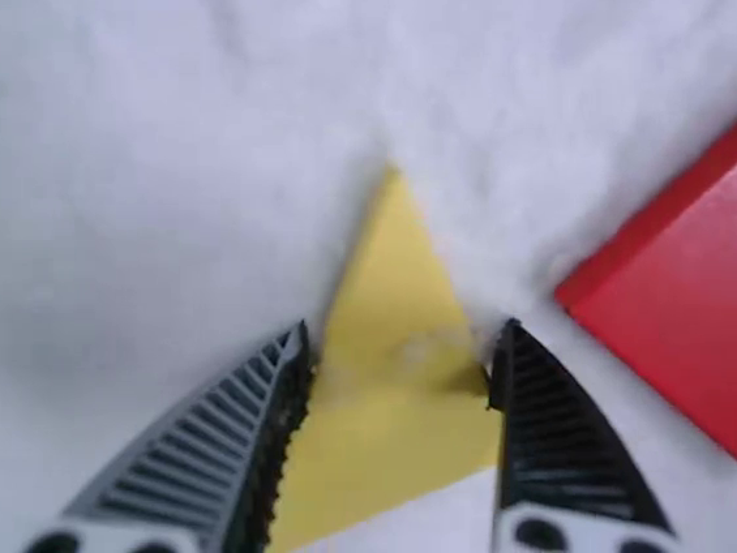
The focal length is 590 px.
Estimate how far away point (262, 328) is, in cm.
12.3
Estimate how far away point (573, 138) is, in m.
0.107
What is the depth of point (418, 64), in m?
0.103
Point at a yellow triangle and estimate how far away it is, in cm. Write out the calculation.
Pixel: (399, 425)
Edges: (323, 358), (485, 408)
Size in the image = √((485 − 323)² + (408 − 358)²) = 170 px
Physical size ≈ 3.6 cm
Distance = focal length × physical size / size in the image = 590 × 3.6 / 170 = 12.5 cm
